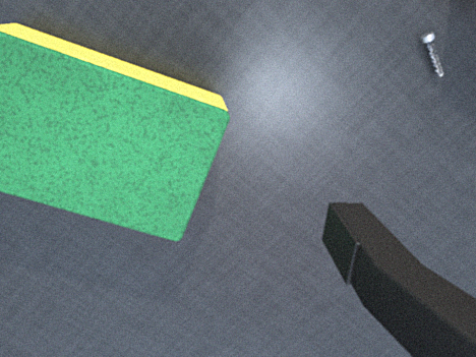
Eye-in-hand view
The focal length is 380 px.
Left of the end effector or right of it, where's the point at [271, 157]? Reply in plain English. That's right.
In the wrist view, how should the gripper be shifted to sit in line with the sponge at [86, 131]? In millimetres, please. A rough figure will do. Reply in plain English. 35 mm to the left and 3 mm up.
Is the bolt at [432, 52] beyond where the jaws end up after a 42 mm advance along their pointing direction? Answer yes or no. Yes.
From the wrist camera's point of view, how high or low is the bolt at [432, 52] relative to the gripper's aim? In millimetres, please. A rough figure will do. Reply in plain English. I'd say 32 mm up.
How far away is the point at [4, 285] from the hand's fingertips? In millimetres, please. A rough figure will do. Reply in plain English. Close to 184 mm.
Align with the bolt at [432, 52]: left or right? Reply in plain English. Right, as far as I can tell.
